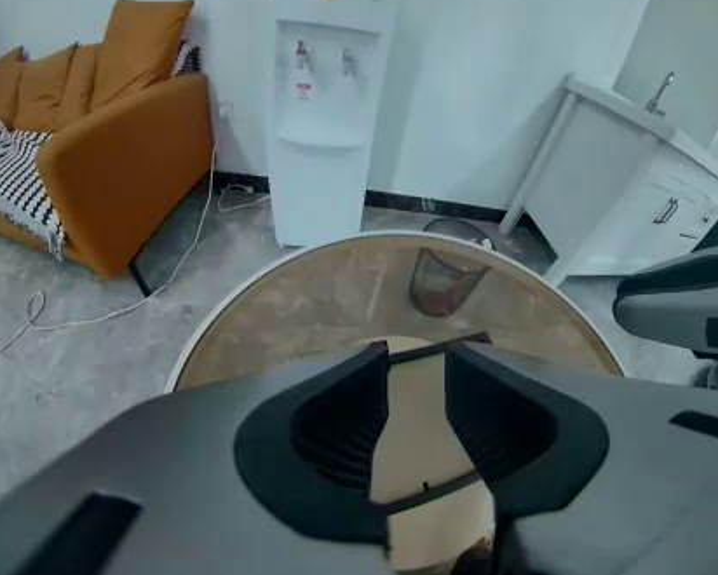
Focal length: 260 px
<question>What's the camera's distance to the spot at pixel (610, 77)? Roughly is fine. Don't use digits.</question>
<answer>fifty-three centimetres</answer>
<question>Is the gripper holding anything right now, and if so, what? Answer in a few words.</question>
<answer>No, it's holding nothing.</answer>
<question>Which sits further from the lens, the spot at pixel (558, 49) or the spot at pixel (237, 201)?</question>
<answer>the spot at pixel (237, 201)</answer>
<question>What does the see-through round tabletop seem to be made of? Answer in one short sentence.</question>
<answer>It seems to be made of brown-tinted glass.</answer>
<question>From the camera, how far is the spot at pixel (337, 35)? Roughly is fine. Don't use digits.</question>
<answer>forty-three centimetres</answer>
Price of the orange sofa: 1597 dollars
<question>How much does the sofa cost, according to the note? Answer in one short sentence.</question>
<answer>The sofa costs 1597 dollars.</answer>
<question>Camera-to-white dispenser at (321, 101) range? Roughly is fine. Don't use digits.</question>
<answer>fifty-seven centimetres</answer>
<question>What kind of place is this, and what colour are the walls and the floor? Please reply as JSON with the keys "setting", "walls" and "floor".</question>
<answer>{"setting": "indoor room", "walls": "white", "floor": "grey"}</answer>
